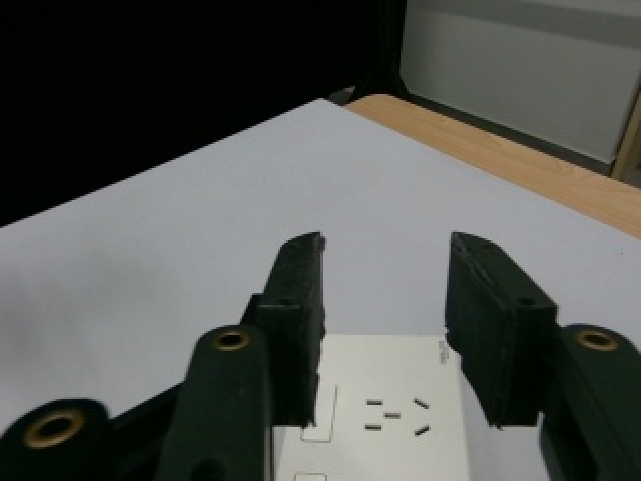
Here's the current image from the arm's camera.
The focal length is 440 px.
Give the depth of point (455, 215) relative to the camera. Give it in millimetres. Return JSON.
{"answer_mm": 355}
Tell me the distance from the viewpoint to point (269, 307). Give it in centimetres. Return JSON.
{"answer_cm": 7.6}
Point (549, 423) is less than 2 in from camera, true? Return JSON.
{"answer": false}
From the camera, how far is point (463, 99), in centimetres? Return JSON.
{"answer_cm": 158.0}
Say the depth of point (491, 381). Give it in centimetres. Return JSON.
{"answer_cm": 7.7}
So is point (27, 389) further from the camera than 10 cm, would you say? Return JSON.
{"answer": true}
